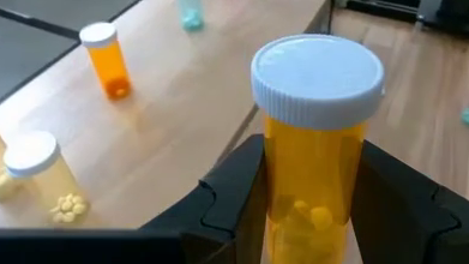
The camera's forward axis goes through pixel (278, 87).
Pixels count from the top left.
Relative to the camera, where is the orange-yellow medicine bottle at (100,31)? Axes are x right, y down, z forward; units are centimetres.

(-13.3, -4.2, 29.1)

